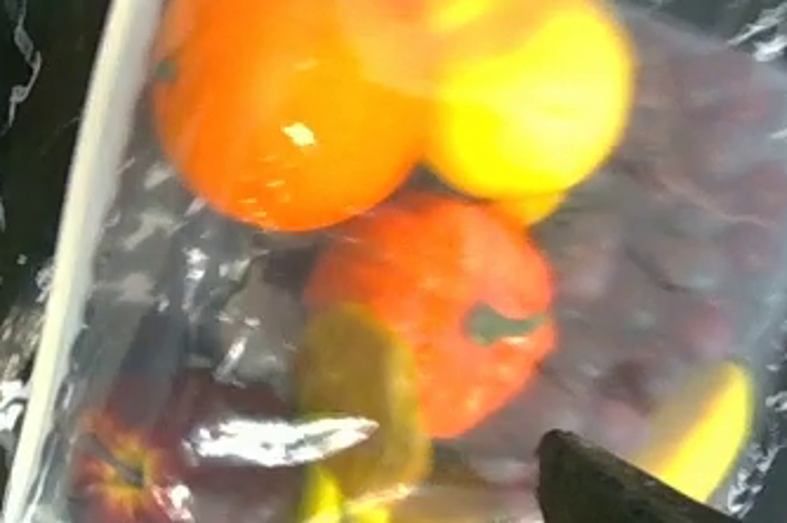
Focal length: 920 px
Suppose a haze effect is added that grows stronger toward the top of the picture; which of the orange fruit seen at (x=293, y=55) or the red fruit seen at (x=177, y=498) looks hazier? the orange fruit
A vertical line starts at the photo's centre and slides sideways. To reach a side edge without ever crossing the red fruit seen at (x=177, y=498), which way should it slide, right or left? right
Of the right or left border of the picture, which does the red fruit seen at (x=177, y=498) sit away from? right
